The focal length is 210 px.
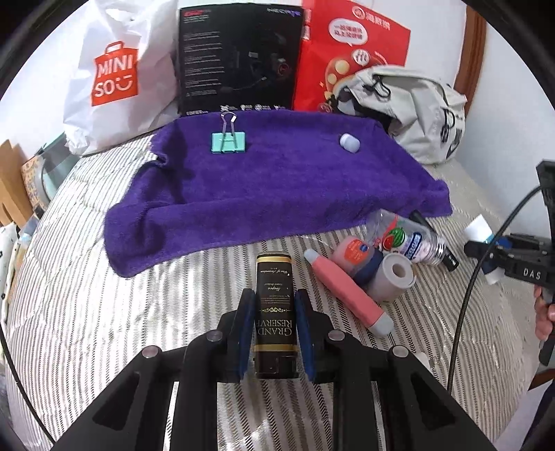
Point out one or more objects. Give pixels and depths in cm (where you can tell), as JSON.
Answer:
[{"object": "black Grand Reserve tin", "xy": [275, 312], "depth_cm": 11.3}, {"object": "bed", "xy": [87, 295]}, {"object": "binder clip", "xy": [228, 142], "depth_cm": 24.6}, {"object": "purple towel", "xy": [271, 187], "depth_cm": 21.3}]

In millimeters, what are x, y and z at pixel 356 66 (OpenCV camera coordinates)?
(150, -315, 267)

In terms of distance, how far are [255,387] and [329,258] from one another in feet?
0.372

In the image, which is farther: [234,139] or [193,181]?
[234,139]

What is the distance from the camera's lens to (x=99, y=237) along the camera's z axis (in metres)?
0.164

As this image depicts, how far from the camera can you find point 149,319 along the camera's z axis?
12.6 cm

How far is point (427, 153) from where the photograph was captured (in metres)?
0.293

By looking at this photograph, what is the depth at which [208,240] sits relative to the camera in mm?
161

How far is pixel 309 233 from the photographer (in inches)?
7.21

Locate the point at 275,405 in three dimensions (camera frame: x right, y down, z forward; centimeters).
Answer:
(0.1, 9.8, 10.0)

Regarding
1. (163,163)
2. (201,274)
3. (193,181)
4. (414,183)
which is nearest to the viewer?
(201,274)

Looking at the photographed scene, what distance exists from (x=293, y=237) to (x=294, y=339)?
0.094m

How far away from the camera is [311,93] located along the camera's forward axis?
31.7 centimetres

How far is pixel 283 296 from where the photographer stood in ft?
0.390

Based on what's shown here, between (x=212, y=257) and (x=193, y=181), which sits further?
(x=193, y=181)

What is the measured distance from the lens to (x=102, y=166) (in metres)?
0.243

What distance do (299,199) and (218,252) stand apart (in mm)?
76

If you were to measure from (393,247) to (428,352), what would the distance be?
96 millimetres
